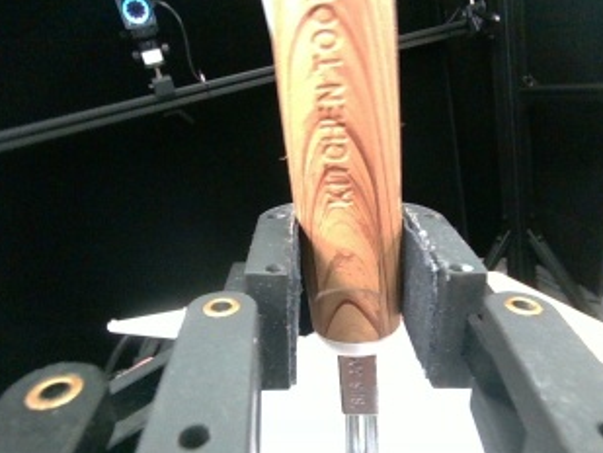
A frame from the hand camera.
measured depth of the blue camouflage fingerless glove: no blue camouflage fingerless glove visible
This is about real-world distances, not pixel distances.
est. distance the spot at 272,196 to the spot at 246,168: 4.1 in
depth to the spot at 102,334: 43.8 in
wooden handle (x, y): 346,170
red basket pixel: no red basket in view
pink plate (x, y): pink plate not visible
